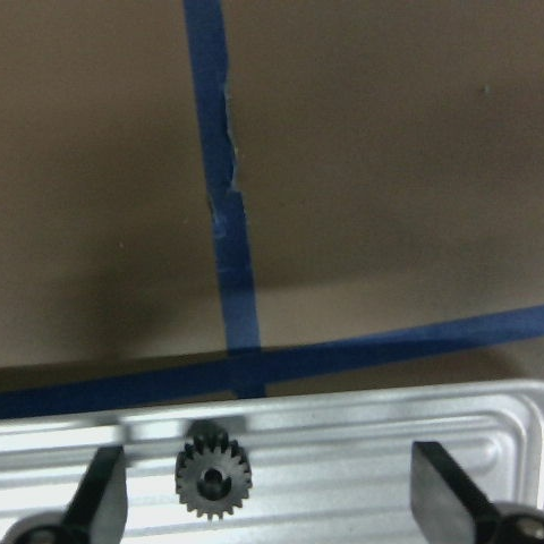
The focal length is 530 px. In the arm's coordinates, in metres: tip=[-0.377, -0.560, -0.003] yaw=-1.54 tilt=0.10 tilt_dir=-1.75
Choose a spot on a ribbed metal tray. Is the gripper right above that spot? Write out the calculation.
Ribbed metal tray: at (329, 453)
Going straight down, the gripper lands at: (262, 452)
Offset right in the image ≈ 0.022 m
Offset up in the image ≈ -0.002 m
Image right, in the arm's axes = (cos(yaw), sin(yaw)) = (cos(-1.54), sin(-1.54)) = (0.031, -1.000)
Image up, in the arm's axes = (-sin(yaw), cos(yaw)) = (1.000, 0.031)
Move = offset right × image right + offset up × image up = 0.022 × (0.031, -1.000) + (-0.002) × (1.000, 0.031) = (-0.001, -0.022) m
Goal = tip + move = (-0.377, -0.560) + (-0.001, -0.022) = (-0.378, -0.582) m
Distance to move = √((-0.001)² + (-0.022)²) = 0.022 m
Lined up (within 0.02 m)? 0.022 ≥ 0.02, so no
